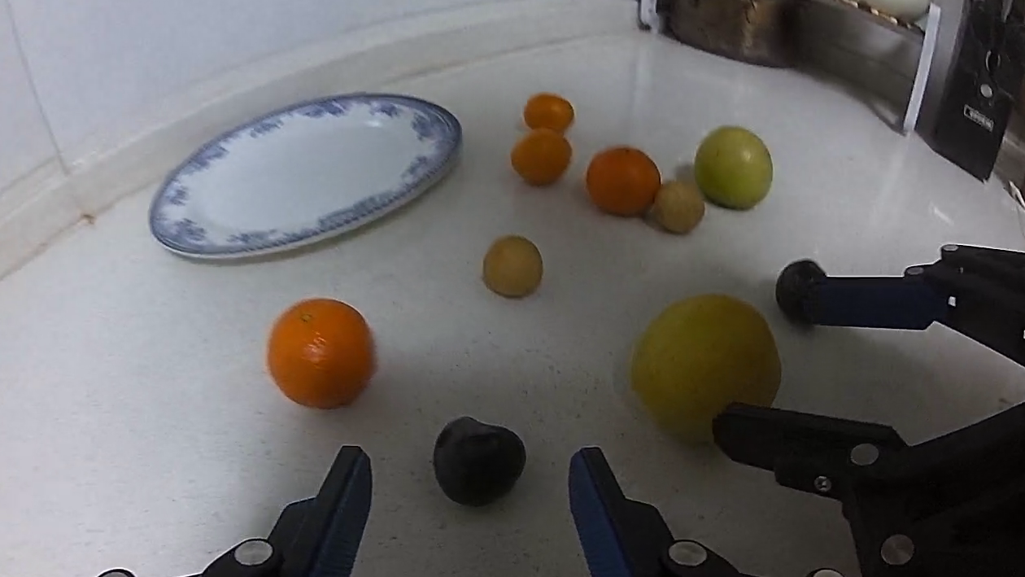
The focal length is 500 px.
Prompt: The small dark fruit near (477, 460) narrower than 0.04 m? Yes or no?
Response: yes

Prompt: Which way, left or right, should the blue-and-white plate near (305, 173) be dragged across the image to reach the small dark fruit near (477, 460)?
Response: right

Prompt: Would carrying the small dark fruit near (477, 460) to the blue-and-white plate near (305, 173) move it farther from the camera or closer to the camera?
Response: farther

Prompt: Down or up in the picture: which way must the small dark fruit near (477, 460) go to end up at the blue-and-white plate near (305, 173)?
Response: up

